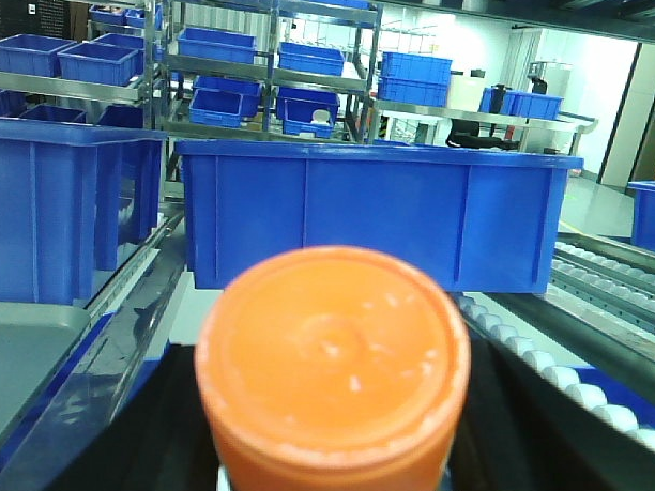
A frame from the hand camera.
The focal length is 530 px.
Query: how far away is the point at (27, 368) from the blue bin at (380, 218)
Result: 38 centimeters
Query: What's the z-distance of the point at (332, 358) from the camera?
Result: 8 centimeters
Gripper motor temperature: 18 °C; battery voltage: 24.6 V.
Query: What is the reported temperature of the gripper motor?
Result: 18 °C
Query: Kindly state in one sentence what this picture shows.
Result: The picture shows a rounded orange object, out of focus in the foreground, before blue containers, rollers and metal shelves stocked with blue bins.
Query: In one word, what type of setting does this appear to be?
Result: Warehouse
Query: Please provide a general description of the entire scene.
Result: A blurry, rounded orange object is close to the camera, with a large blue container behind it and rows of rollers to the right. In the background, metal shelving holds many blue bins, and a pale wall is visible beyond it.
